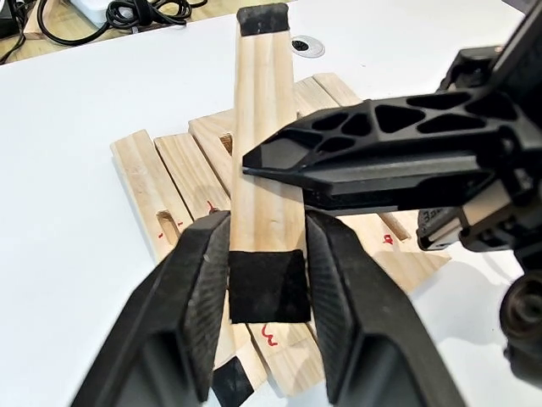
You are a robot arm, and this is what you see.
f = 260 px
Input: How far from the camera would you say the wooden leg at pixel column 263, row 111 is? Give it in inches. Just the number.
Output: 4.4
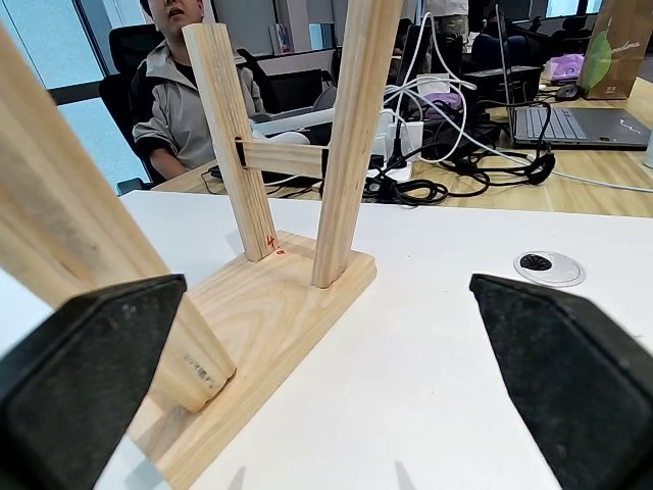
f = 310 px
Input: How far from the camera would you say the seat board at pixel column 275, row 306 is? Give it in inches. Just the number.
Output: 10.4
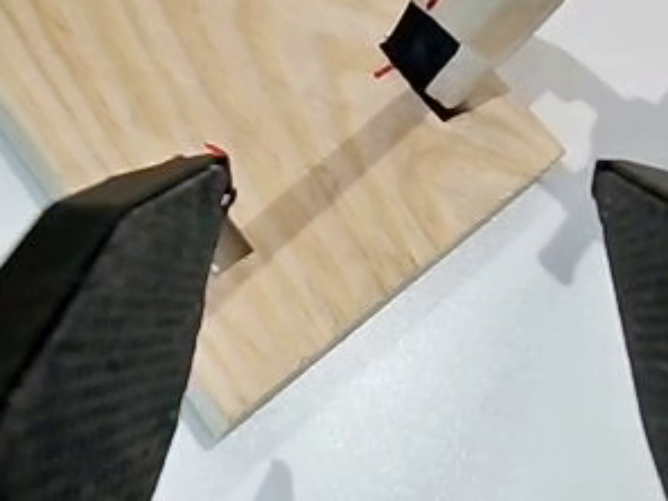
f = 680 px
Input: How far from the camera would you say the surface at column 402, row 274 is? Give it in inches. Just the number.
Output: 8.0
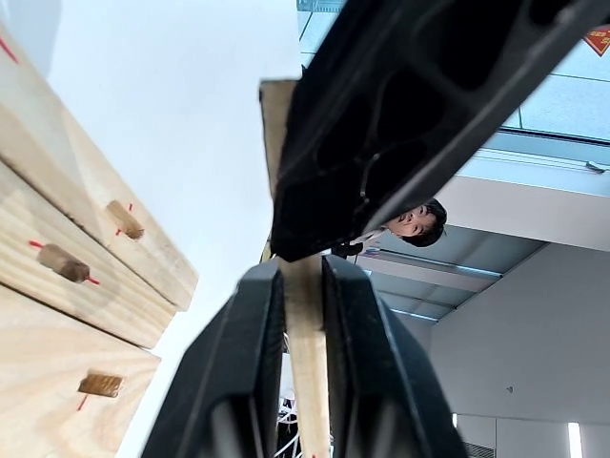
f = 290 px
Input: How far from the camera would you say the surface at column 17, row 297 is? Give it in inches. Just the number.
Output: 4.7
